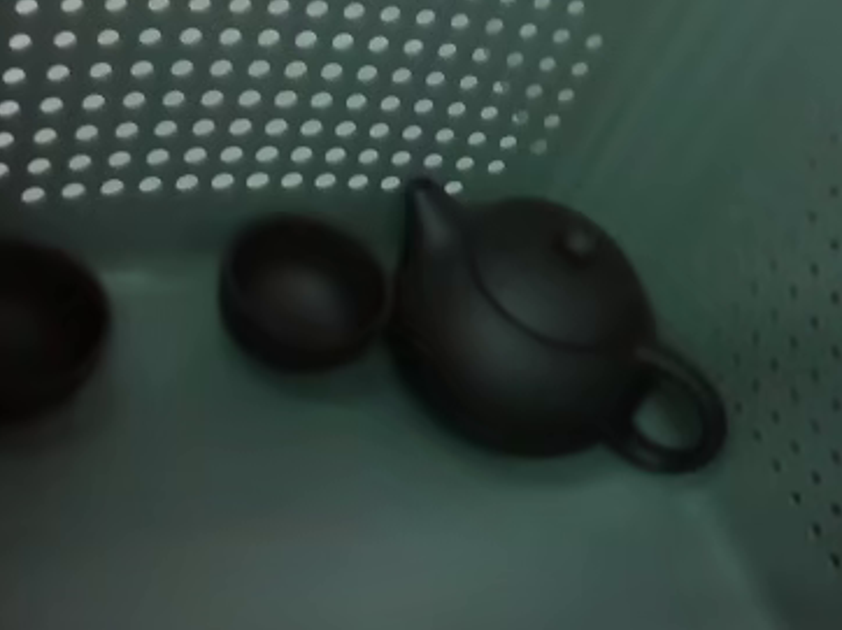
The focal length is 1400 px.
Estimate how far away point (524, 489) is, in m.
0.40
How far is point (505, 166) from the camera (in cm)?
42.6
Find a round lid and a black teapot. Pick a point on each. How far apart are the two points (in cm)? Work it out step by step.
Round lid: pixel (545, 263), depth ≈ 39.1 cm
Black teapot: pixel (524, 328), depth ≈ 38.3 cm
Offset across the image ≈ 1.8 cm
Depth offset = 39.1 - 38.3 = 0.8 cm
Distance = sqrt(offset across the image^2 + depth offset^2) = sqrt(1.8^2 + 0.8^2) = 2.0 cm
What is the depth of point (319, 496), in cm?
37.6
